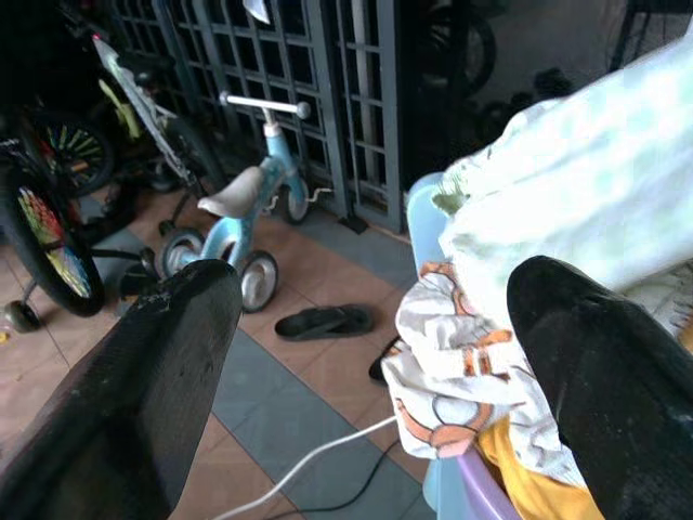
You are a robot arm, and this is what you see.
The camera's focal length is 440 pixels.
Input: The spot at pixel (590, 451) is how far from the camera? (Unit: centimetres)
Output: Roughly 7.4 cm from the viewpoint.
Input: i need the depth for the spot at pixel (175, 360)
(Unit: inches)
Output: 2.7 in, roughly.
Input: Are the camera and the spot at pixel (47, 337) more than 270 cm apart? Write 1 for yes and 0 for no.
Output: 0
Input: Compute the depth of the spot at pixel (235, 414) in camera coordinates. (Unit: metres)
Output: 1.035 m or so.
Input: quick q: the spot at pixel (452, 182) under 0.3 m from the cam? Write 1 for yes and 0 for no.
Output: 0
